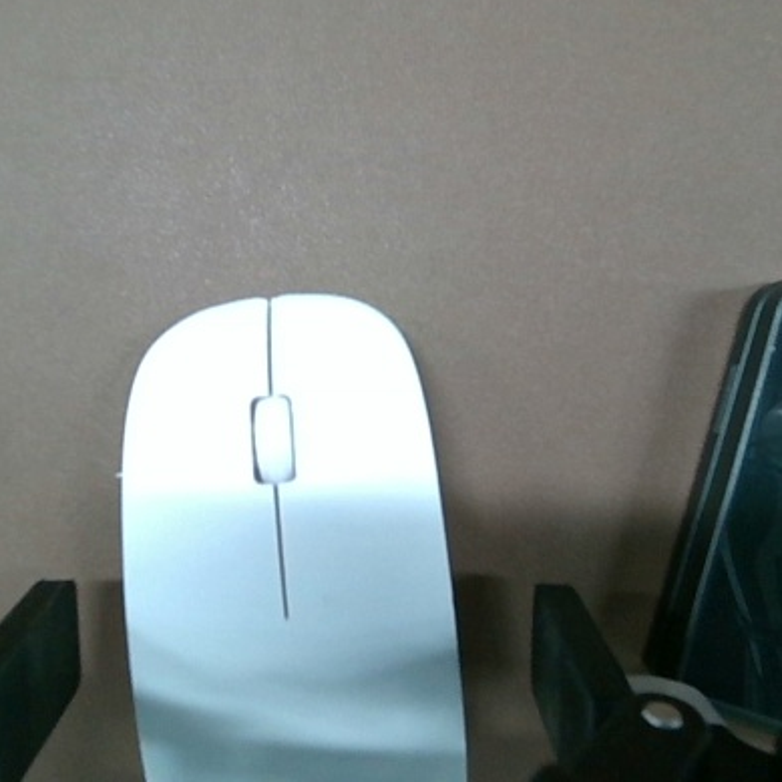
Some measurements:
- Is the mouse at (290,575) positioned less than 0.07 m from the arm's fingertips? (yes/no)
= yes
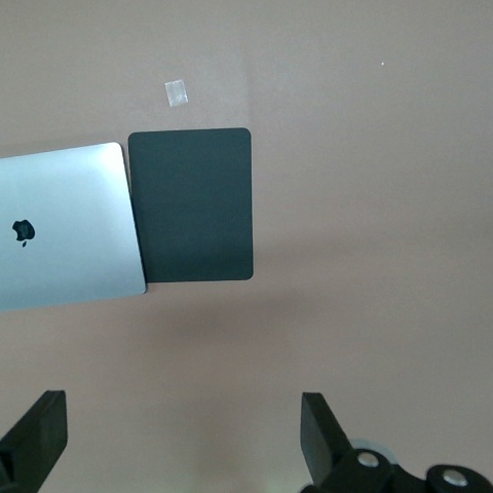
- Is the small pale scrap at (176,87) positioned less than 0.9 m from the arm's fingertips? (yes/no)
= yes
